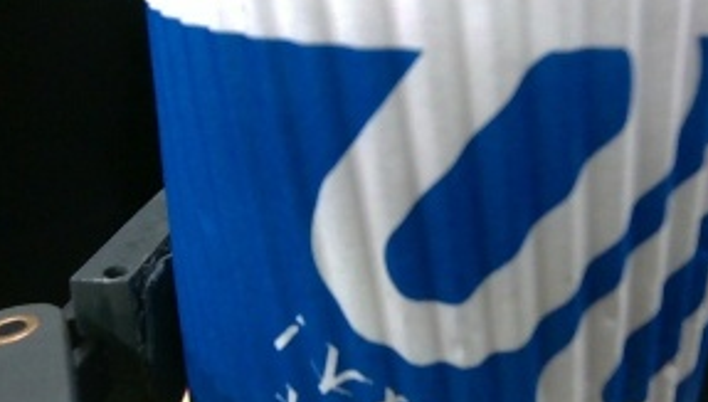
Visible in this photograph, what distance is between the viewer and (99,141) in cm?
113.8

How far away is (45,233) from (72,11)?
0.454 m

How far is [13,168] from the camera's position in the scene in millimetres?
1056

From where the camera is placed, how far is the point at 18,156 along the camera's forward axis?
1055 millimetres

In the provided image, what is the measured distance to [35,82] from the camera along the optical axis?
103.0cm

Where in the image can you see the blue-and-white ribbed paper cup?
[469, 198]

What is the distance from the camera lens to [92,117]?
1.113 metres

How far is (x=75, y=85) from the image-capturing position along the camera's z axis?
1074 millimetres

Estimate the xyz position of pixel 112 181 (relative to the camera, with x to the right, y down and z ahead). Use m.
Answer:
(-0.525, -0.044, 1.181)

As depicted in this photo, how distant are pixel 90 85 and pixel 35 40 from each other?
124 mm

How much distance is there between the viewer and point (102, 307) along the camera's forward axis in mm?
66

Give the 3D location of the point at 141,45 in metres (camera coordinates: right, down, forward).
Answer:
(-0.446, -0.328, 1.123)

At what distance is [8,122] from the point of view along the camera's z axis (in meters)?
1.027
